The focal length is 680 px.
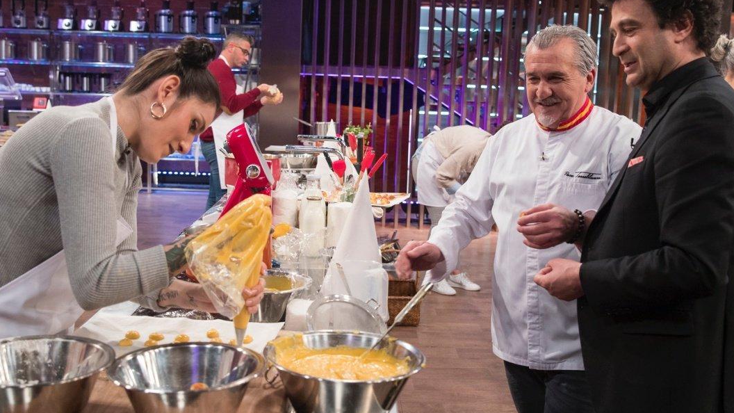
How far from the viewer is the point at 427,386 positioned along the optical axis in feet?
11.5

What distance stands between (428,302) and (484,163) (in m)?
3.02

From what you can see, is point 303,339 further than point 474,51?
No

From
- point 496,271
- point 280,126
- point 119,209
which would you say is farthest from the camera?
point 280,126

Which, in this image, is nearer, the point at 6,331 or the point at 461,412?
the point at 6,331

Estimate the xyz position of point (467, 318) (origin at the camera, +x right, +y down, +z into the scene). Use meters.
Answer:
(0.68, 0.76, 4.62)

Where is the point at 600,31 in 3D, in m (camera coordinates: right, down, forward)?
(2.77, -2.08, 8.01)

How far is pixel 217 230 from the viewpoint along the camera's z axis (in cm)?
124

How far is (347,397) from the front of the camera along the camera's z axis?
3.55 ft

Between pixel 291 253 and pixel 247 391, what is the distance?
3.24ft

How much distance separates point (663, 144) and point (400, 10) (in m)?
7.64

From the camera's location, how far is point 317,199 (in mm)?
2507

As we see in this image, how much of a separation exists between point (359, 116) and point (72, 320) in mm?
6852

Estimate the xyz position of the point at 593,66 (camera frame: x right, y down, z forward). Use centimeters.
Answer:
(64, -40, 192)

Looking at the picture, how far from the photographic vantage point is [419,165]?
18.9 feet

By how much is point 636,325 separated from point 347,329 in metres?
0.60

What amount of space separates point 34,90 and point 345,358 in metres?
9.49

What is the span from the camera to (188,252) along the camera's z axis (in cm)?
124

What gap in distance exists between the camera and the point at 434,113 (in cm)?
831

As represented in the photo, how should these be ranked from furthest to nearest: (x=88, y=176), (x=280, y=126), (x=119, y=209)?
(x=280, y=126), (x=119, y=209), (x=88, y=176)

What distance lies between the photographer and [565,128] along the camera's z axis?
192 centimetres

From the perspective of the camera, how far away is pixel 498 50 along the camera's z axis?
8320 millimetres

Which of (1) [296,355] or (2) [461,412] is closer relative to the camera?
(1) [296,355]
